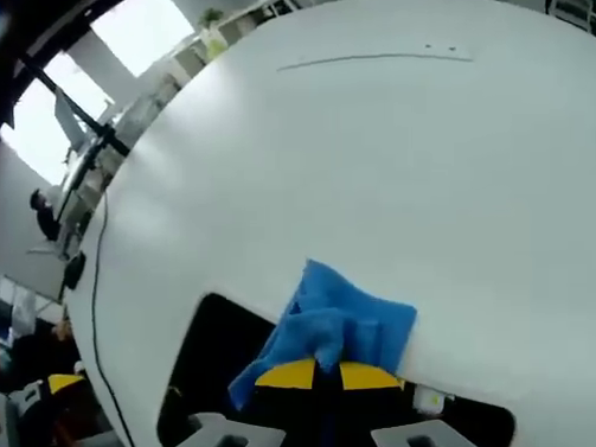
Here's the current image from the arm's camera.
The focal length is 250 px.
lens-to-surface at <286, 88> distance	31 cm
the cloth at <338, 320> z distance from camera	10 cm
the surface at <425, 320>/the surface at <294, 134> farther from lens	the surface at <294, 134>
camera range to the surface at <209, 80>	54 cm
